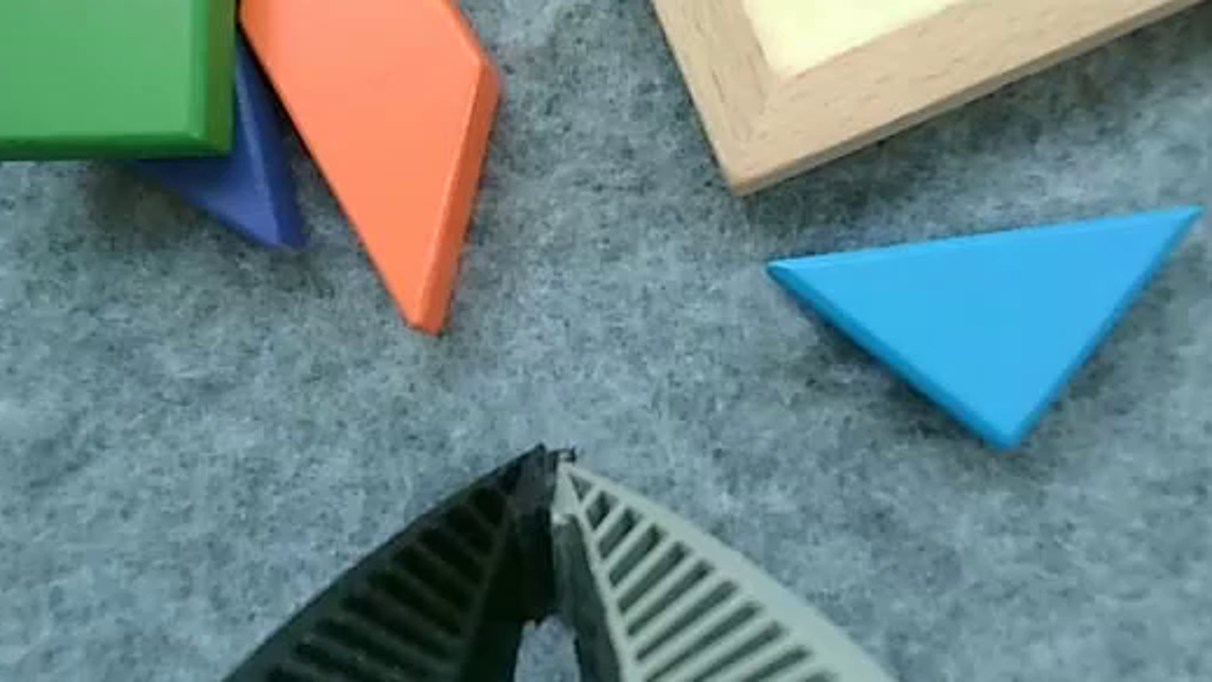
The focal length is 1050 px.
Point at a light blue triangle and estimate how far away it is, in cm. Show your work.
Position in the image: (995, 316)
Edge pixels: (984, 234), (1012, 444)
Apparent size = √((1012 - 984)² + (444 - 234)²) = 212 px
Physical size ≈ 2.3 cm
Depth = focal length · physical size / apparent size = 1050 · 2.3 / 212 = 11.4 cm
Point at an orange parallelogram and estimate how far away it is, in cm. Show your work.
Position in the image: (365, 47)
Edge pixels: (281, 102), (455, 2)
Apparent size = √((455 - 281)² + (102 - 2)²) = 201 px
Physical size ≈ 2.5 cm
Depth = focal length · physical size / apparent size = 1050 · 2.5 / 201 = 13.1 cm
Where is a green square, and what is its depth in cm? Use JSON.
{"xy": [99, 12], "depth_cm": 12.7}
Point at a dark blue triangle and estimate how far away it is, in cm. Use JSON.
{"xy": [248, 185], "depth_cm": 13.2}
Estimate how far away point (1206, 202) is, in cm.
11.7
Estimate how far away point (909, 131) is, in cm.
12.4
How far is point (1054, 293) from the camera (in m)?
0.111
